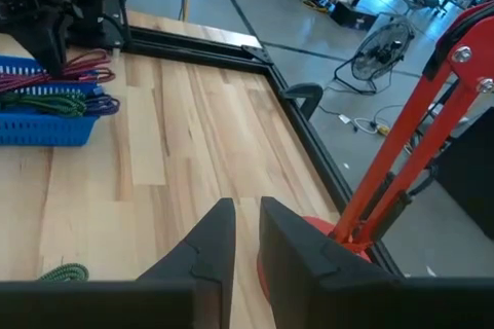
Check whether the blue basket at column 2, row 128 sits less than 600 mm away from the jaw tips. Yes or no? yes
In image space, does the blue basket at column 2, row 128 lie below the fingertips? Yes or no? no
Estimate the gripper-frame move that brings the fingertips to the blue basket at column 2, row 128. 247 mm to the left, 45 mm down, 251 mm forward
